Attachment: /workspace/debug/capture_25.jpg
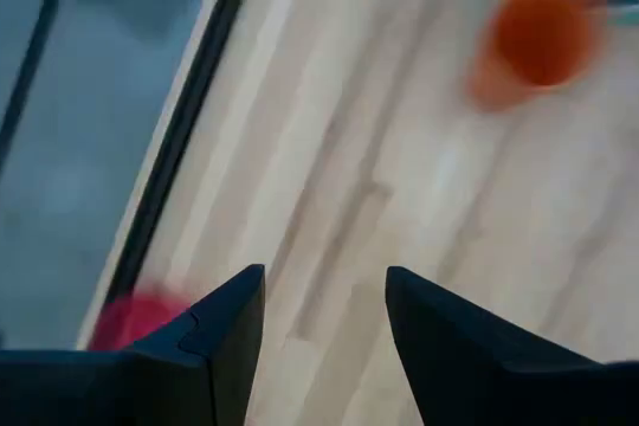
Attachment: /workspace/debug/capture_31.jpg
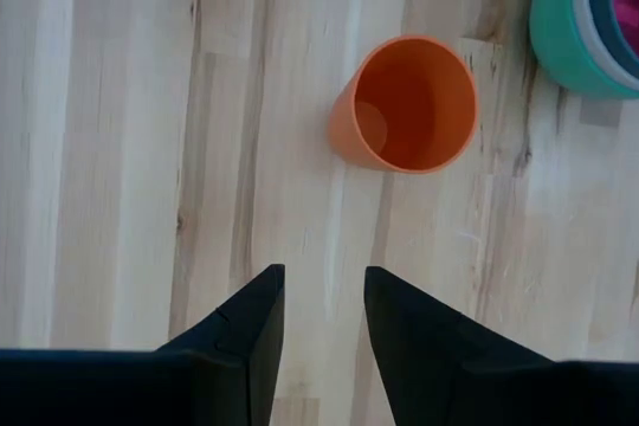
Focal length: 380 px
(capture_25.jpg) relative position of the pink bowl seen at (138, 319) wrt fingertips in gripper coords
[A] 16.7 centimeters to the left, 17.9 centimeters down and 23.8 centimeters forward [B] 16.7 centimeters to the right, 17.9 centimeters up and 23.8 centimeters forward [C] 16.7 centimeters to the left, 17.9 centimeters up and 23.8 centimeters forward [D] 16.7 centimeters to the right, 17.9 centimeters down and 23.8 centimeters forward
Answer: [A] 16.7 centimeters to the left, 17.9 centimeters down and 23.8 centimeters forward
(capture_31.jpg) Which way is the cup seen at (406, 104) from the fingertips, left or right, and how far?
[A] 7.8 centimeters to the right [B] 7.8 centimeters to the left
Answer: [A] 7.8 centimeters to the right
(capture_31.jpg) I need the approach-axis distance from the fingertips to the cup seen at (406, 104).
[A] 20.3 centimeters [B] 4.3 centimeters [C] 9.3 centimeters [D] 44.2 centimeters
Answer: [A] 20.3 centimeters
